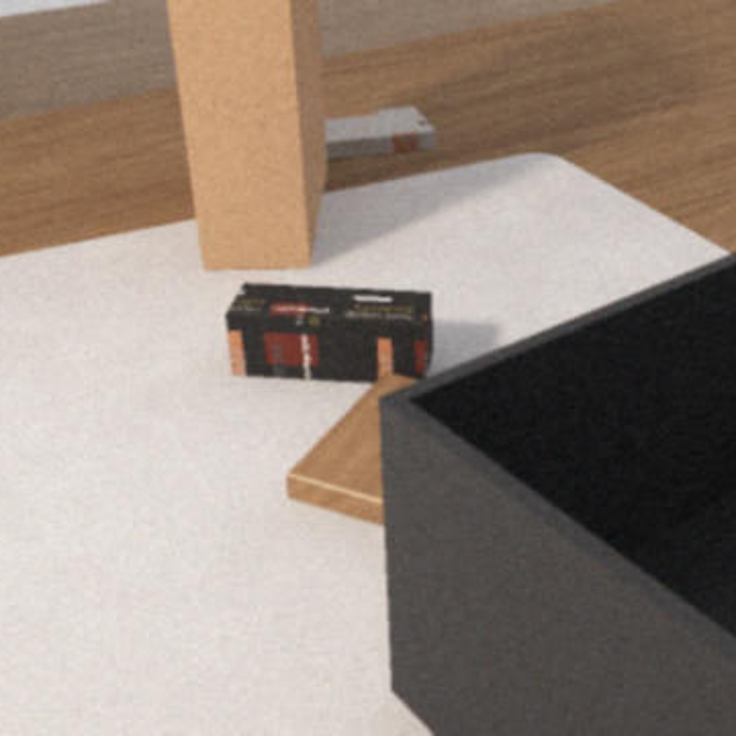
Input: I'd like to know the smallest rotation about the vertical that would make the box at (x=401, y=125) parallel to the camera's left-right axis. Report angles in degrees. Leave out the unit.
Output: 13
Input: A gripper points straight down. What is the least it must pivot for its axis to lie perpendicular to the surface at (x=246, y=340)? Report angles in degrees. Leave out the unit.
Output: 90
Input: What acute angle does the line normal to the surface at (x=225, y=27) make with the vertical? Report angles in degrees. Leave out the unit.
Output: 90
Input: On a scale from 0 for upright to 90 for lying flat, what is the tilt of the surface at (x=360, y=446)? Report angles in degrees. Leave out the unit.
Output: 90
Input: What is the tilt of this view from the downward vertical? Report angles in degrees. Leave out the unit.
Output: 59
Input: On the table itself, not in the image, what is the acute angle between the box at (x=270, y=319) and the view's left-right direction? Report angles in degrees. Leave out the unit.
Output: 10
